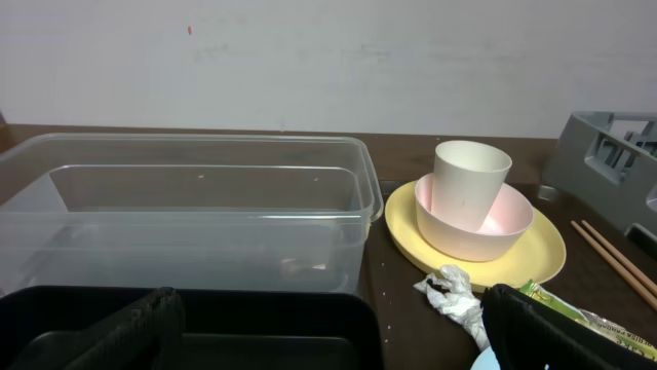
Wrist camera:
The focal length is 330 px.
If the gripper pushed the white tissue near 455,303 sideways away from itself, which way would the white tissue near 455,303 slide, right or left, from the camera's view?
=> Right.
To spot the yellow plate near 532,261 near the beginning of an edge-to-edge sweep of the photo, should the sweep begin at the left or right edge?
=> Right.
